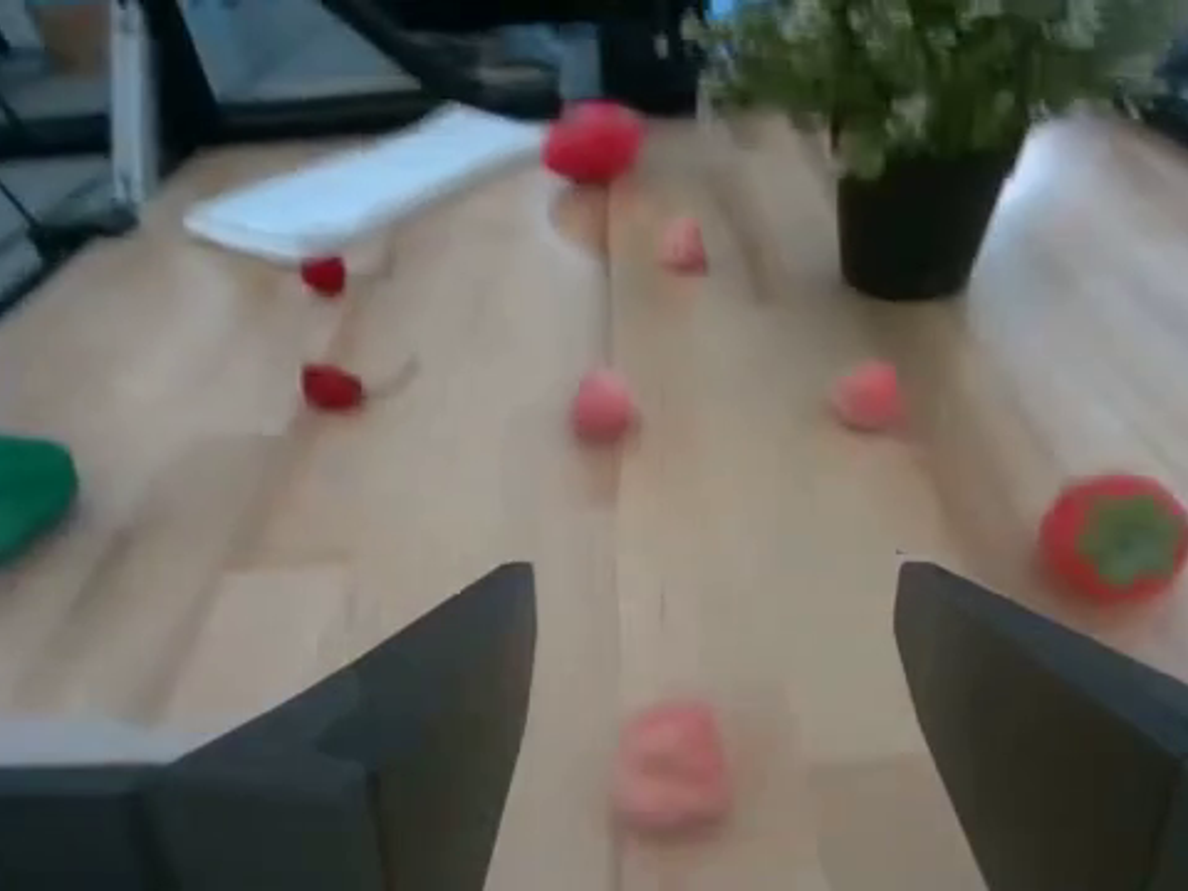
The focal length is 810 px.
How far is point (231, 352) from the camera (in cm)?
39.7
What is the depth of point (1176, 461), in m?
0.293
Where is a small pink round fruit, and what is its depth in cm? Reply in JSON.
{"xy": [869, 407], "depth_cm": 31.1}
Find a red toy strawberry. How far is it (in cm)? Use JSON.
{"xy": [1117, 535], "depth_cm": 22.5}
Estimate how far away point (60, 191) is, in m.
0.602
